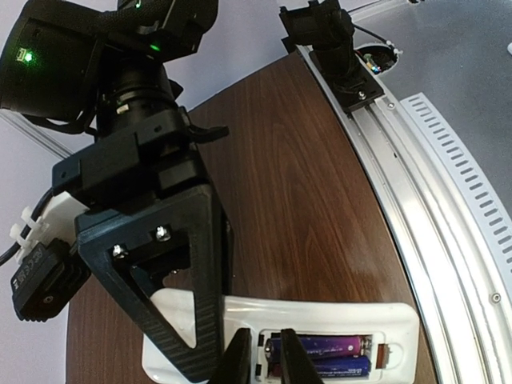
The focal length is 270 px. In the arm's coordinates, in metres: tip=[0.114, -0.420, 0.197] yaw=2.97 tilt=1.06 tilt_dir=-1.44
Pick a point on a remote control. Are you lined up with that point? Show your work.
Remote control: pixel (320, 314)
Going straight down, the gripper lands at: (277, 340)
Offset right in the image ≈ 0.016 m
Offset up in the image ≈ 0.011 m
Image right, in the arm's axes = (cos(yaw), sin(yaw)) = (cos(2.97), sin(2.97)) = (-0.985, 0.171)
Image up, in the arm's axes = (-sin(yaw), cos(yaw)) = (-0.171, -0.985)
Move = offset right × image right + offset up × image up = 0.016 × (-0.985, 0.171) + 0.011 × (-0.171, -0.985) = (-0.018, -0.008) m
New position = tip + move = (0.114, -0.420) + (-0.018, -0.008) = (0.096, -0.428) m
Distance to move = √((-0.018)² + (-0.008)²) = 0.01970 m
Lined up (within 0.02 m)? 0.01970 < 0.02, so yes
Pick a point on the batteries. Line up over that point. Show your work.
Batteries: pixel (327, 353)
Going straight down, the gripper lands at: (277, 340)
Offset right in the image ≈ 0.018 m
Offset up in the image ≈ -0.007 m
Image right, in the arm's axes = (cos(yaw), sin(yaw)) = (cos(2.97), sin(2.97)) = (-0.985, 0.171)
Image up, in the arm's axes = (-sin(yaw), cos(yaw)) = (-0.171, -0.985)
Move = offset right × image right + offset up × image up = 0.018 × (-0.985, 0.171) + (-0.007) × (-0.171, -0.985) = (-0.017, 0.010) m
New position = tip + move = (0.114, -0.420) + (-0.017, 0.010) = (0.097, -0.410) m
Distance to move = √((-0.017)² + 0.010²) = 0.01972 m
Lined up to begin with (within 0.02 m)? 0.01972 < 0.02, so yes
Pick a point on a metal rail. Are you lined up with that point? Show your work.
Metal rail: pixel (432, 184)
Going straight down, the gripper lands at: (277, 340)
Offset right in the image ≈ 0.114 m
Offset up in the image ≈ 0.152 m
Image right, in the arm's axes = (cos(yaw), sin(yaw)) = (cos(2.97), sin(2.97)) = (-0.985, 0.171)
Image up, in the arm's axes = (-sin(yaw), cos(yaw)) = (-0.171, -0.985)
Move = offset right × image right + offset up × image up = 0.114 × (-0.985, 0.171) + 0.152 × (-0.171, -0.985) = (-0.138, -0.130) m
New position = tip + move = (0.114, -0.420) + (-0.138, -0.130) = (-0.024, -0.550) m
Distance to move = √((-0.138)² + (-0.130)²) = 0.190 m
Lined up (within 0.02 m)? 0.190 ≥ 0.02, so no
